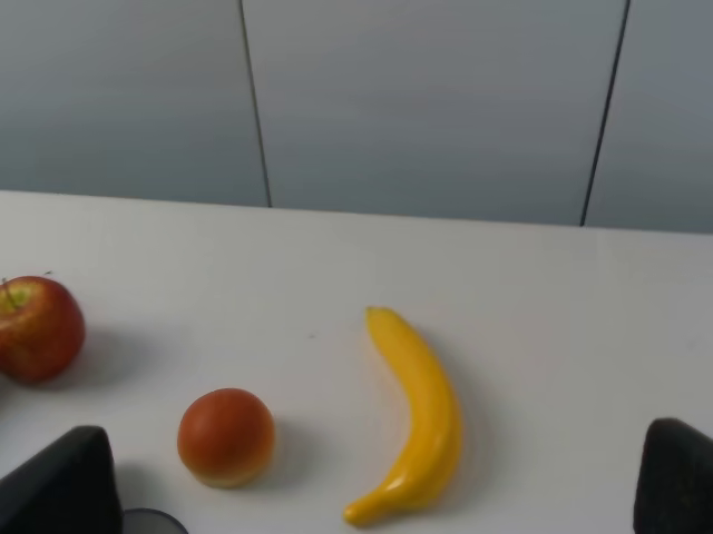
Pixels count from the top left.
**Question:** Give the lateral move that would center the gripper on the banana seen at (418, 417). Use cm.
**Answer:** right: 4.2

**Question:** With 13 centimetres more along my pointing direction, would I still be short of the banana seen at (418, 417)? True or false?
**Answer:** True.

